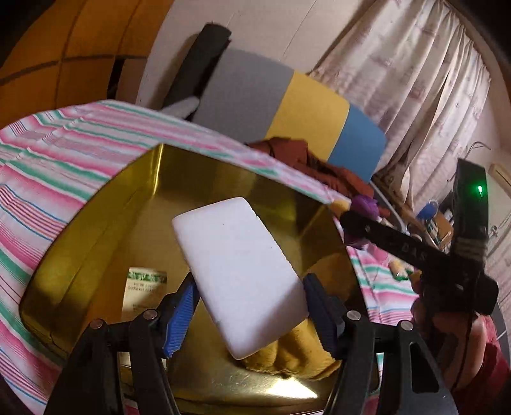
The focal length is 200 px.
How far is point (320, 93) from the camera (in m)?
0.833
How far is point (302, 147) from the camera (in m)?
0.631
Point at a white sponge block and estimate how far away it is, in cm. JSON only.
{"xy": [243, 275], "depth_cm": 10.7}
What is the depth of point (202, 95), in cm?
79.2
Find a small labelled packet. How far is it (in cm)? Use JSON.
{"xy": [144, 290], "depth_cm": 11.1}
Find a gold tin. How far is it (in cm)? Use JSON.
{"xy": [96, 230], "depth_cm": 14.4}
